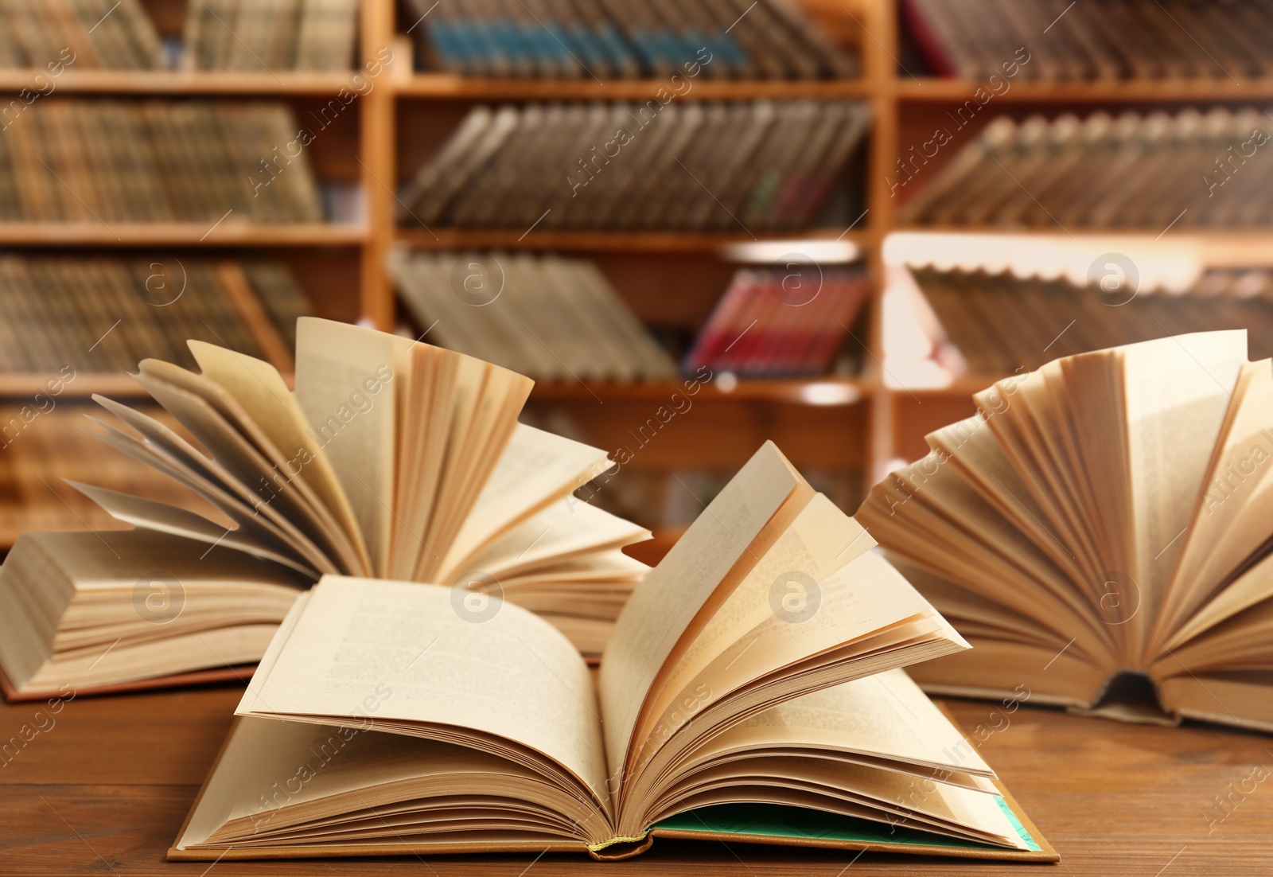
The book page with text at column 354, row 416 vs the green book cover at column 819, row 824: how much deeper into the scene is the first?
154 millimetres
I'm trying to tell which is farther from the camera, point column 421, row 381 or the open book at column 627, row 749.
point column 421, row 381
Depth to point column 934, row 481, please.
606 millimetres
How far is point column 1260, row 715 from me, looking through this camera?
577 millimetres
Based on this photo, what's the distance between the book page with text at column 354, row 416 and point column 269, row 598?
85 millimetres
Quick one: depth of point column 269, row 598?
628 millimetres
